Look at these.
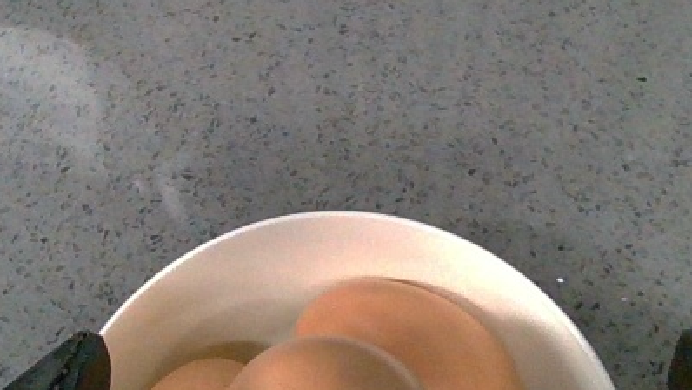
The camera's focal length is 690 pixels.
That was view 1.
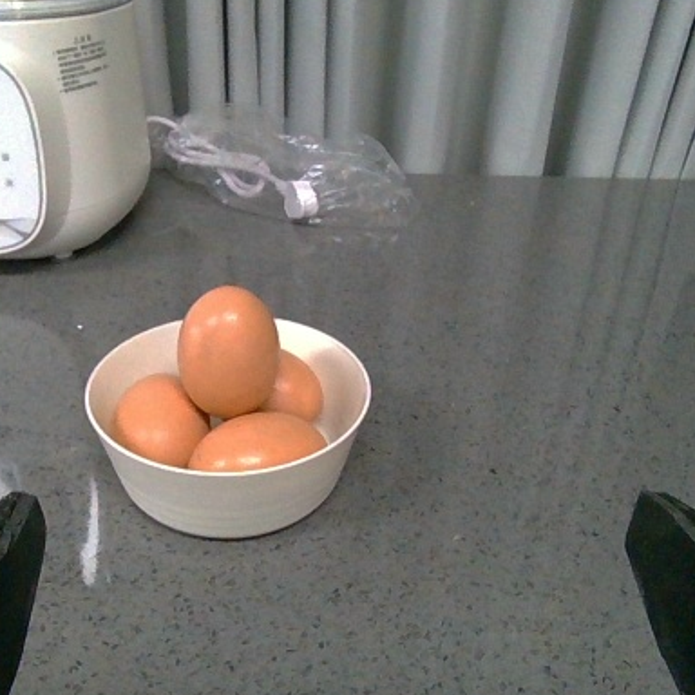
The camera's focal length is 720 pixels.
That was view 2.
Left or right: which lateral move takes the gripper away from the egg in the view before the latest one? left
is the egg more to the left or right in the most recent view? left
